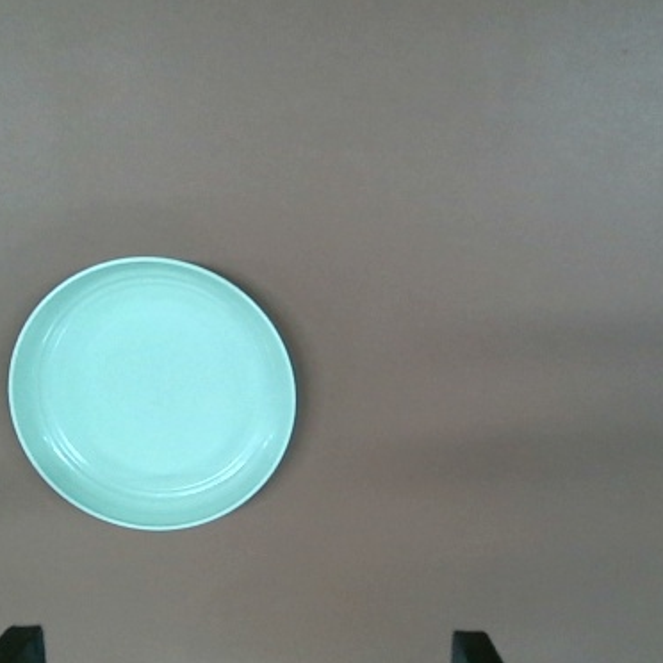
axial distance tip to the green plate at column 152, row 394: 34 cm
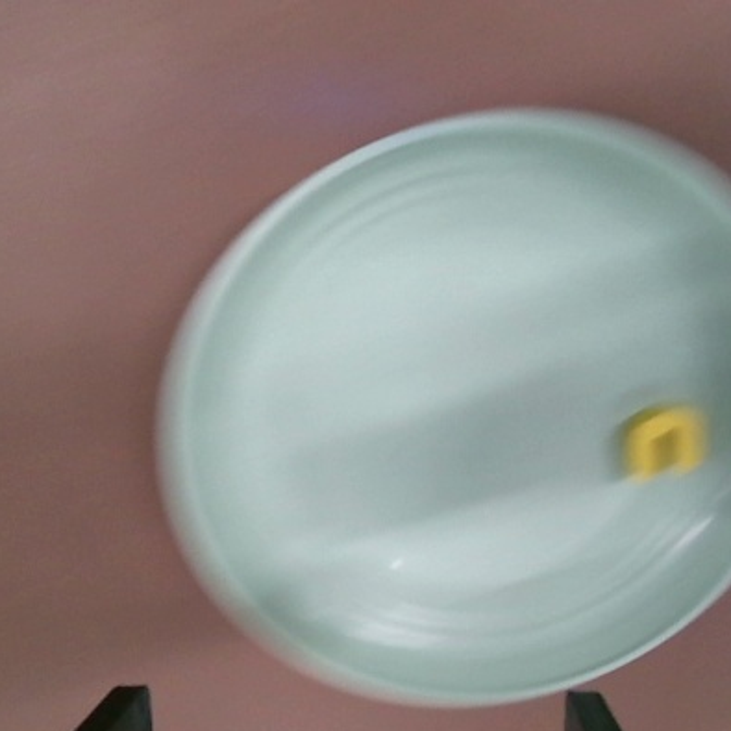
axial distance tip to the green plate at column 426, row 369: 8 cm
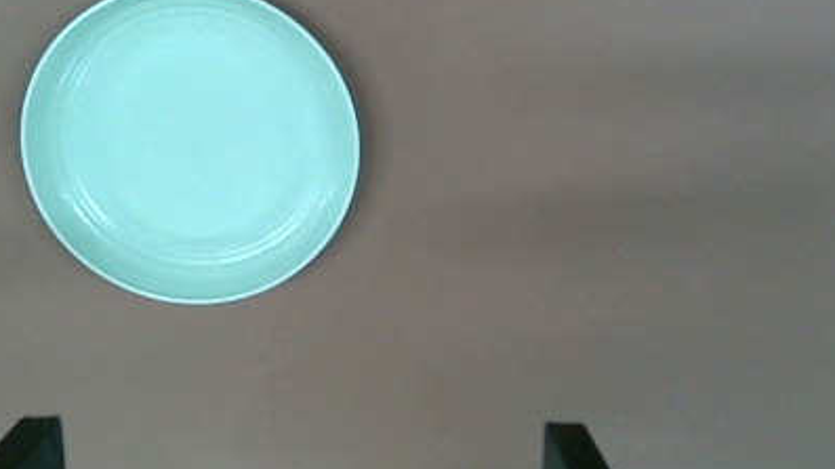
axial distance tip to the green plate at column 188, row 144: 34 cm
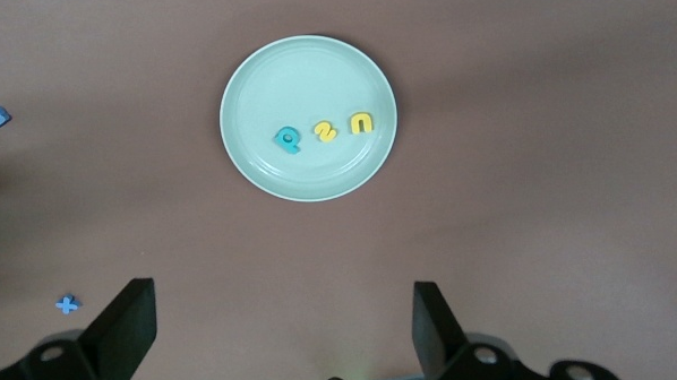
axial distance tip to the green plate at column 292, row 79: 34 cm
